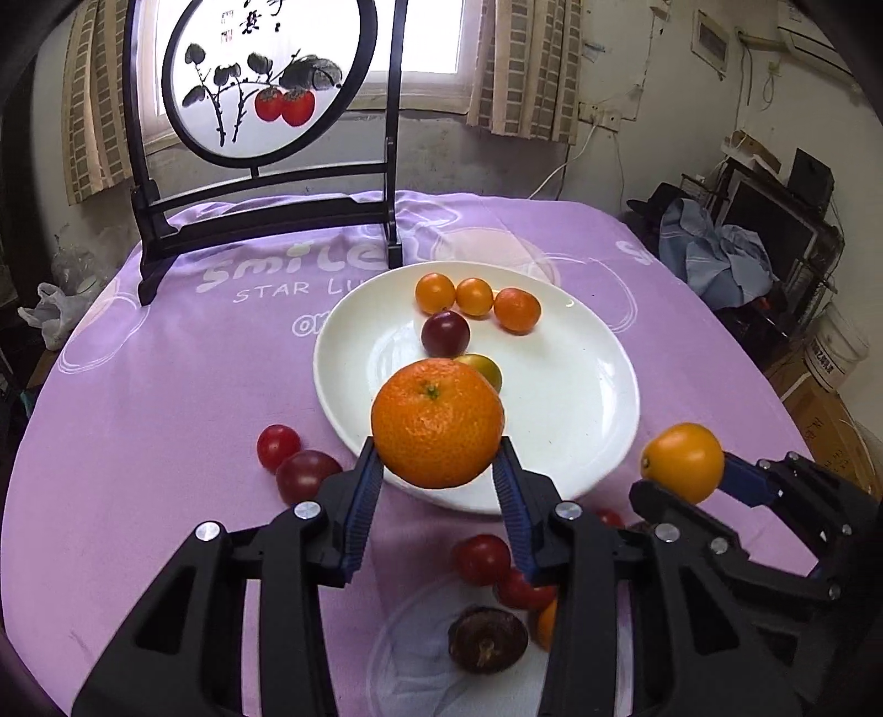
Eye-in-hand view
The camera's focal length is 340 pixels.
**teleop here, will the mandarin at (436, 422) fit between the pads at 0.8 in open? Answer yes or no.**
no

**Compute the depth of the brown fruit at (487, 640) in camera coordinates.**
5.0 in

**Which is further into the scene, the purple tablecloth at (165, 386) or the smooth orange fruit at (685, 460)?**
the purple tablecloth

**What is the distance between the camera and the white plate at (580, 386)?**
10.7 in

